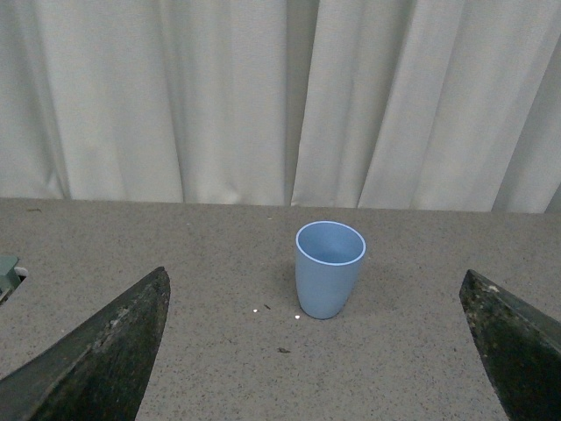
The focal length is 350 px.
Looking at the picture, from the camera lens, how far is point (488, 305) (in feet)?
0.283

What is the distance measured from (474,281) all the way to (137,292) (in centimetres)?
8.7

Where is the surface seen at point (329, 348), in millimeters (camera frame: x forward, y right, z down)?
(399, 56, 152)

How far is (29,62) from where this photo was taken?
0.512 m

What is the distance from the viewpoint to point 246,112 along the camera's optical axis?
551mm

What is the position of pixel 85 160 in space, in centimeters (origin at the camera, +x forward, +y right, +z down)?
(58.0, -32.5, -9.1)

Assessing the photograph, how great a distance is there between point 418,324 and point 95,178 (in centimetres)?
56.1

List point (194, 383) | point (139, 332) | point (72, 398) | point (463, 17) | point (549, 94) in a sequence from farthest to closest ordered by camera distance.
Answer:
1. point (549, 94)
2. point (463, 17)
3. point (194, 383)
4. point (139, 332)
5. point (72, 398)

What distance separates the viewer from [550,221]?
2.171 ft

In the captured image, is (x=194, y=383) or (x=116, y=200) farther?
(x=116, y=200)

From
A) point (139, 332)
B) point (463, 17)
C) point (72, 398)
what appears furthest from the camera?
point (463, 17)

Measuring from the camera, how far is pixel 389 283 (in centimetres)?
49.2

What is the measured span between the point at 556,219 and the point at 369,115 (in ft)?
1.413

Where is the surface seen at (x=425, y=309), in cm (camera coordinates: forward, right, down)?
(45.7, 19.1, 12.3)

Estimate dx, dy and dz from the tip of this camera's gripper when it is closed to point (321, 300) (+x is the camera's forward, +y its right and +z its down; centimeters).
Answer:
(30.0, 3.8, 7.6)

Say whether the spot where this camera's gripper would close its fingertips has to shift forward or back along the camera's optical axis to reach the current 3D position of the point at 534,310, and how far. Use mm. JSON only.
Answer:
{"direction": "back", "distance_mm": 22}

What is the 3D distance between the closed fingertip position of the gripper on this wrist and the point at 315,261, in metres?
0.269

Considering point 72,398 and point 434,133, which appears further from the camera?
point 434,133

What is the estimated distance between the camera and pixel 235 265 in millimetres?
508

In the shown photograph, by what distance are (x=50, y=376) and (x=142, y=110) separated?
1.781 ft

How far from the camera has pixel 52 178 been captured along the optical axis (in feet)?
2.014

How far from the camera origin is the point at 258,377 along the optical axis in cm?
36.3

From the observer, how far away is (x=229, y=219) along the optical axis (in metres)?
0.602

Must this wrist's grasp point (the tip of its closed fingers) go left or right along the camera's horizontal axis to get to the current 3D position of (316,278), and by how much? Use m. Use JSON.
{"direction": "right", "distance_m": 0.030}

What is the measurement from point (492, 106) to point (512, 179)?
0.603 ft

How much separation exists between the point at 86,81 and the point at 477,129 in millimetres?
622
